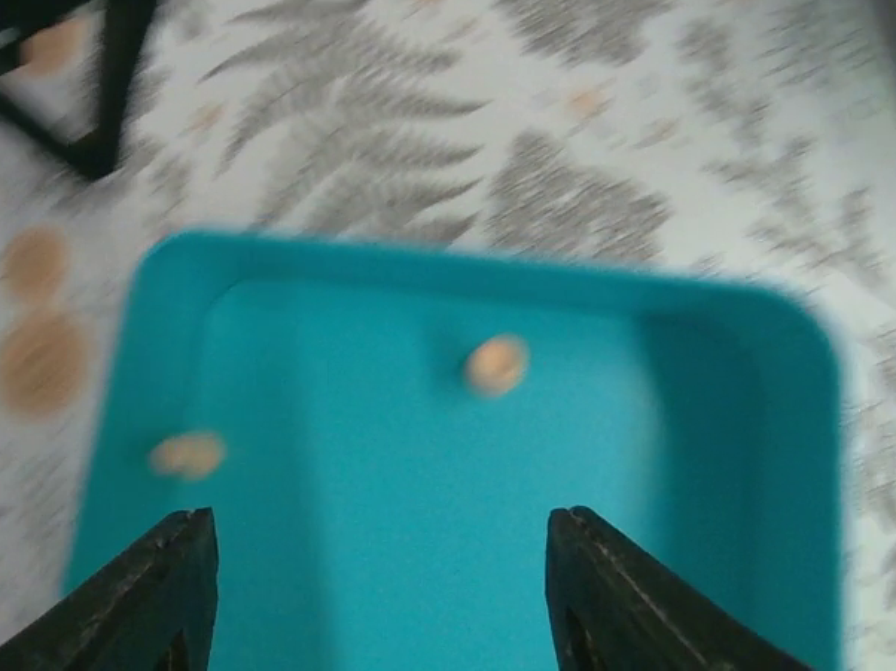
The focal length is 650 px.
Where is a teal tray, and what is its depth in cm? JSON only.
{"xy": [393, 478], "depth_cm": 21.3}
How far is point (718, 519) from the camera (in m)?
0.194
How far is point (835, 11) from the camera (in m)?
0.223
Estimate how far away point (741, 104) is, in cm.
22.1
